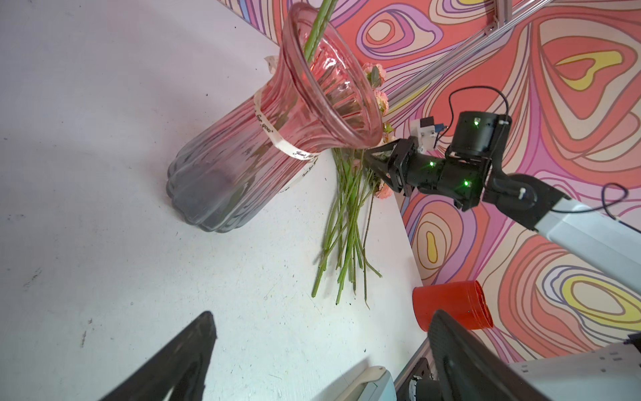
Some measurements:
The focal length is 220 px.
Query: Give an estimate of the distance between pixel (354, 109) and the ribbed pink vase at (242, 166). No need to be exact.
Result: 11 cm.
Query: Check whether the distance from the camera to the ribbed pink vase at (242, 166) is below 10 cm.
Result: No.
Query: Which is closer to where the photo was taken from, pixel (538, 41) or pixel (213, 141)?
Result: Pixel (213, 141).
Query: quick q: pixel (299, 236) under 80 cm from the cam?
Result: Yes.
Query: Of pixel (448, 28) and pixel (340, 127), which has the smaller depth?
Result: Pixel (340, 127).
Query: Can you tell me whether pixel (354, 109) or pixel (429, 381) is closer to the camera?
Result: Pixel (354, 109).
Query: Any idea how far pixel (429, 381) is from pixel (448, 28)? No need to be exact.
Result: 83 cm.
